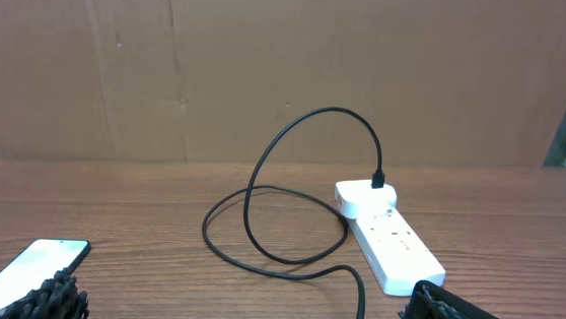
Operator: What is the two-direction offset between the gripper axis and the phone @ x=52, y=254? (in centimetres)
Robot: 23.5 left / 17.3 down
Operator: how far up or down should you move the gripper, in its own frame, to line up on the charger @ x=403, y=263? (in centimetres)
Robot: 14.9 down
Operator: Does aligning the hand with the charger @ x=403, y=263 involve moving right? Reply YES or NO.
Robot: YES
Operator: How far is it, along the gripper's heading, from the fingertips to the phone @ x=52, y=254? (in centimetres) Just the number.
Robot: 23.8
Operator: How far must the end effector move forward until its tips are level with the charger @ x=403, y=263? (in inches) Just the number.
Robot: 7.7
